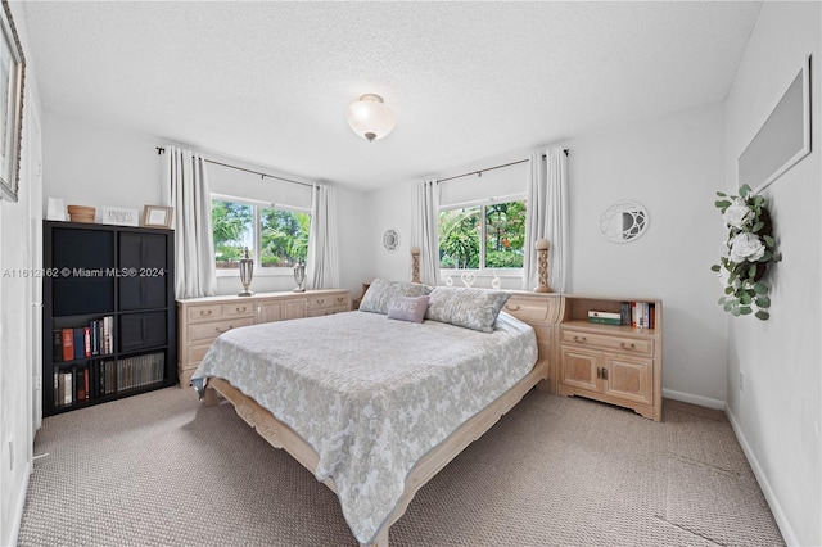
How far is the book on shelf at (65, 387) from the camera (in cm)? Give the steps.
Opposite edges: (64, 372), (64, 406)
Actual size ~ 27.5 cm
Apparent size = 406 - 372 = 34 px
Focal length ~ 310 px
Distance from the camera = focal length * actual size / apparent size = 310 * 27.5 / 34 = 250.7 cm
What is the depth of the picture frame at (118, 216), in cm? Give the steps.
Opposite edges: (101, 214), (139, 217)
Actual size ~ 34.5 cm
Apparent size = sqrt((139 - 101)**2 + (217 - 214)**2) = 38 px
Distance from the camera = focal length * actual size / apparent size = 310 * 34.5 / 38 = 281.4 cm
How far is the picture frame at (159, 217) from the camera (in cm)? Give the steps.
Opposite edges: (141, 216), (172, 216)
Actual size ~ 30.4 cm
Apparent size = 172 - 141 = 31 px
Distance from the camera = focal length * actual size / apparent size = 310 * 30.4 / 31 = 304.0 cm
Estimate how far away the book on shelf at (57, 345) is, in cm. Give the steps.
Opposite edges: (57, 329), (57, 362)
Actual size ~ 26.6 cm
Apparent size = 362 - 329 = 33 px
Distance from the camera = focal length * actual size / apparent size = 310 * 26.6 / 33 = 249.9 cm
